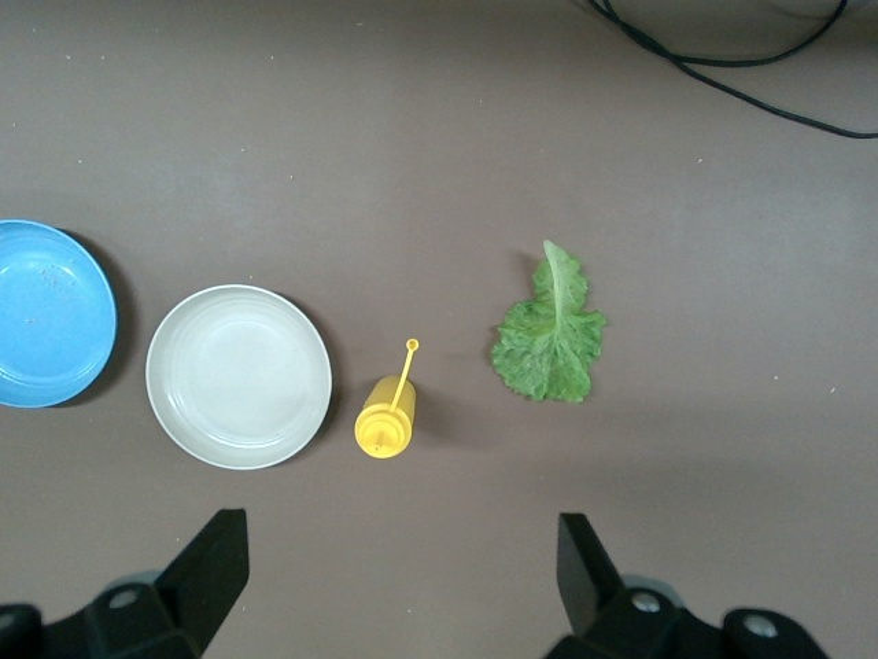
If the yellow squeeze bottle at x=382, y=429 is tapped gently on its left side as the camera sees it, so it shifts a bit, are the lettuce leaf and the yellow squeeze bottle at x=382, y=429 closer together or further apart afterwards? -> Closer together
If the lettuce leaf and the yellow squeeze bottle at x=382, y=429 were packed into a tray keeping their left-to-right order from the photo, which end would the yellow squeeze bottle at x=382, y=429 go in, right or left? -> Left
